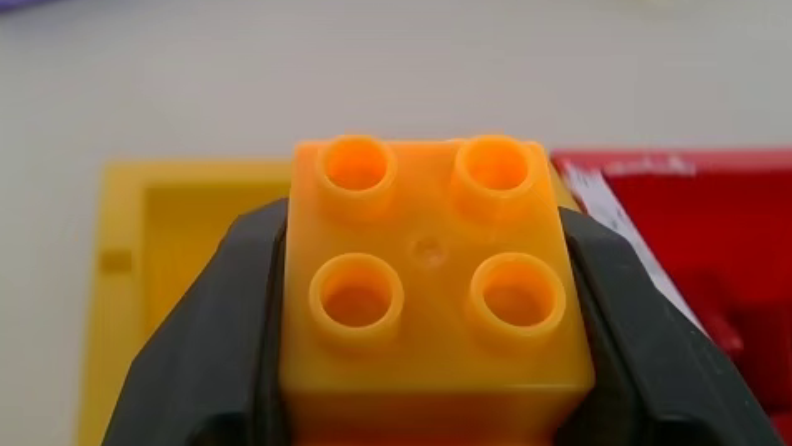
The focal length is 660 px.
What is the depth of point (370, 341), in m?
0.064
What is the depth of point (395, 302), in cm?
6.5
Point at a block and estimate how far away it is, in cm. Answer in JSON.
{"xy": [431, 315], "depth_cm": 6.8}
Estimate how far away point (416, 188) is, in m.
0.078
